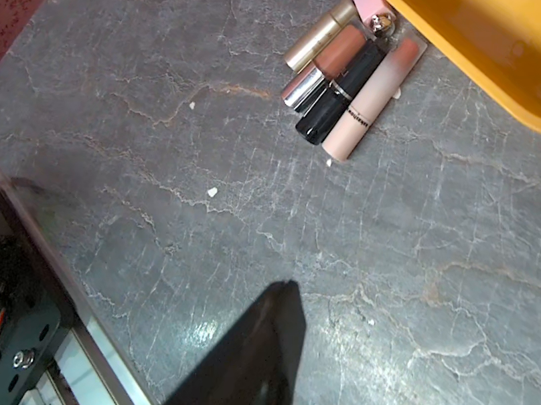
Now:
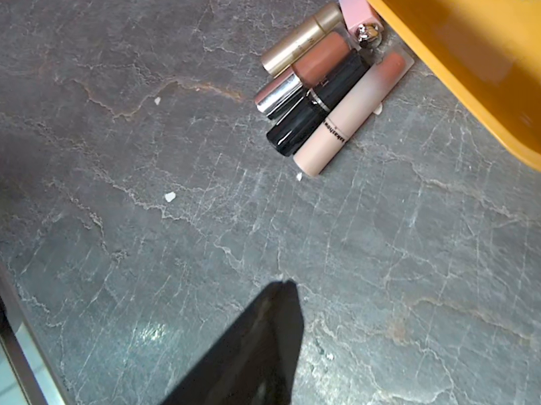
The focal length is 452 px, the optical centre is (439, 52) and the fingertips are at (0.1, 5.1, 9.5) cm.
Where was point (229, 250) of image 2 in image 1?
[271, 235]
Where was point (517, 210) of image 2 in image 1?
[534, 175]
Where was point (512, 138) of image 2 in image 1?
[520, 108]
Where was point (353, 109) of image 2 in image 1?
[373, 96]
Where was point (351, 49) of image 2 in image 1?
[367, 40]
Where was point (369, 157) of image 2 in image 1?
[392, 139]
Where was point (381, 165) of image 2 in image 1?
[404, 145]
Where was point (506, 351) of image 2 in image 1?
[532, 304]
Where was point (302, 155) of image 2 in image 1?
[330, 142]
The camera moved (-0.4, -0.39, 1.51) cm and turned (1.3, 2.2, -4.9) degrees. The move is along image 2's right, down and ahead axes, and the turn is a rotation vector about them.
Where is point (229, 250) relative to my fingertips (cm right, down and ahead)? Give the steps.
Match in image 1: (271, 235)
Lens distortion: small
With the camera's turn undone = (271, 235) rotated by (-1.3, -2.2, 4.9) degrees = (233, 234)
Parallax in y = 234 - 250 = -16 px
Pixels from centre = 234 - 52 = 182 px
Depth = (focal length * move down - pixels from centre * move ahead) / parallax = (452 * (-0.39) - 182 * 1.51) / (-16) = (-176.28 - 274.82) / (-16) = -451.1 / (-16) = 28.2 cm
Right of the camera ≈ -13.1 cm
Down from the camera ≈ 11.6 cm
Offset = (right, down, depth) - fingertips = (-13.1, 11.6, 28.2) - (0.1, 5.1, 9.5) = (-13.2, 6.5, 18.7) cm
Would the fingertips close on that exact spot? no
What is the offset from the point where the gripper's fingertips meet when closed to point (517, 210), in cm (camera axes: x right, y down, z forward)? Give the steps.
Match in image 1: (534, 175)
Lens distortion: small, but non-square pixels can throw off triangulation
Depth by eye ≈ 24.0 cm
Right of the camera ≈ 4.1 cm
Down from the camera ≈ 7.9 cm
Offset = (right, down, depth) - fingertips = (4.1, 7.9, 24.0) - (0.1, 5.1, 9.5) = (4.0, 2.8, 14.5) cm
Would the fingertips close on that exact spot? no
